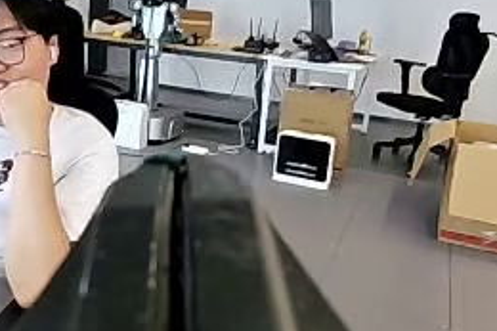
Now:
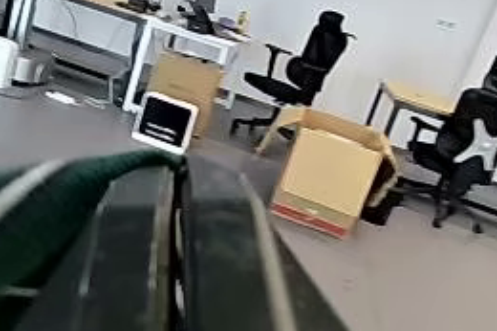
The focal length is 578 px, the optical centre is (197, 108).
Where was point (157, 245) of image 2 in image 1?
on the gripper
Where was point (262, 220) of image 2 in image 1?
on the gripper
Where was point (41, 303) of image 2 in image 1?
on the gripper
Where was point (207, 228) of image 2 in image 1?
on the gripper
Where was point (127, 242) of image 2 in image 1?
on the gripper
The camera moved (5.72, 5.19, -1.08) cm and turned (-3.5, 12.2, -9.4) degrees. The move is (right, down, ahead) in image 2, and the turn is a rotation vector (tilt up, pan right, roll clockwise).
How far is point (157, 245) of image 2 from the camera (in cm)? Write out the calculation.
Same point in image 1: it moves with the camera, so can't triangulate
Estimated depth ≈ 7.1 cm
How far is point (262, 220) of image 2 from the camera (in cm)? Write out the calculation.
Same point in image 1: it moves with the camera, so can't triangulate
Estimated depth ≈ 7.4 cm
